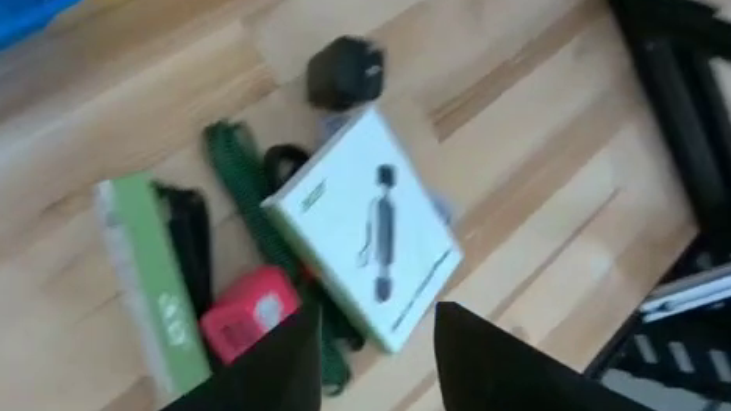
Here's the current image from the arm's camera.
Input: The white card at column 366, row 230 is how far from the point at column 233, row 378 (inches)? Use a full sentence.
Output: The point at column 233, row 378 and the white card at column 366, row 230 sit about 8.4 inches from each other.
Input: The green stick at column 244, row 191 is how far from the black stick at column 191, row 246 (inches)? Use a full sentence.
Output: The black stick at column 191, row 246 and the green stick at column 244, row 191 sit about 1.7 inches from each other.
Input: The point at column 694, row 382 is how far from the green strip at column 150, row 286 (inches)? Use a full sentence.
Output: The green strip at column 150, row 286 and the point at column 694, row 382 sit about 26.2 inches from each other.
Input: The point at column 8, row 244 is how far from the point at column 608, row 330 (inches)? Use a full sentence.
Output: The point at column 608, row 330 and the point at column 8, row 244 sit about 17.6 inches from each other.
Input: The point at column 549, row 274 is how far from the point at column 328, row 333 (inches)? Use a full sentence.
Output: The point at column 328, row 333 and the point at column 549, row 274 sit about 8.0 inches from each other.
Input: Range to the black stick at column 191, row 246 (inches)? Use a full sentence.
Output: The black stick at column 191, row 246 has a depth from the camera of 10.0 inches.
